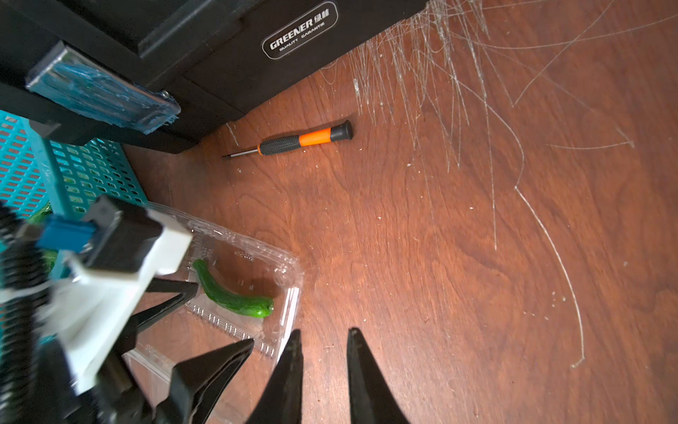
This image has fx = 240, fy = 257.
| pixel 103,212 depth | 5.2 in |
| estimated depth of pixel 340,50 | 8.2 in |
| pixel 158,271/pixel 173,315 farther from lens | pixel 173,315 |
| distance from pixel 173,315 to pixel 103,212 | 7.3 in |
